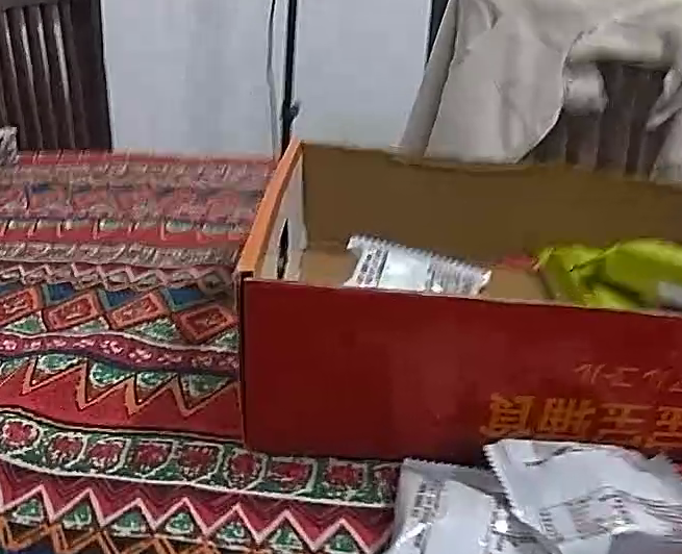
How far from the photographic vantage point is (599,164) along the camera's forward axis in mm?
1243

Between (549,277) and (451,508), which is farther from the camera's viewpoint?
(549,277)

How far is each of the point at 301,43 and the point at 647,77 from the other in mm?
872

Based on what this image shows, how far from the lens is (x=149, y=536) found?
237mm

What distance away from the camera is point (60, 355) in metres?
0.341

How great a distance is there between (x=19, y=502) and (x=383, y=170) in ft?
0.983

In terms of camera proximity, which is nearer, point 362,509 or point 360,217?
point 362,509

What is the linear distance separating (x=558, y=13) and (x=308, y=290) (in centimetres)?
107.0

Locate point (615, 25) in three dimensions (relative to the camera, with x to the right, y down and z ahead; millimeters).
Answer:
(432, -416, 1156)

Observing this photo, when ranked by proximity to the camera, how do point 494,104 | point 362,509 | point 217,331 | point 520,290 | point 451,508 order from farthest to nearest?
point 494,104 > point 520,290 > point 217,331 > point 362,509 > point 451,508

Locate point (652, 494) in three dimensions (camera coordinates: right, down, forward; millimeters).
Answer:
(106, 71, 242)

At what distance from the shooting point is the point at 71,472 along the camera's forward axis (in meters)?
0.267

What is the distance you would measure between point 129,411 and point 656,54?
3.649 feet

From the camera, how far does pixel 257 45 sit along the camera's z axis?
1906mm

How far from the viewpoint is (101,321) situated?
0.383 meters

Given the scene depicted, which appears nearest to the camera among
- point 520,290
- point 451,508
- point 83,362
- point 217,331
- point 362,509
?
point 451,508

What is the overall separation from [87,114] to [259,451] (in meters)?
0.985

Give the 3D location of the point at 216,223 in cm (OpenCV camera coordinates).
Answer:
(-8.7, -3.8, 53.9)

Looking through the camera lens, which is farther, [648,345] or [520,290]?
[520,290]

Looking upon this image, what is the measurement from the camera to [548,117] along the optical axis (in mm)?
1202

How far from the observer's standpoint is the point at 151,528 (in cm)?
24.1

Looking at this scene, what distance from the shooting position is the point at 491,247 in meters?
0.485

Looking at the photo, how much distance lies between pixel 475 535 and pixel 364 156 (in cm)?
29.0
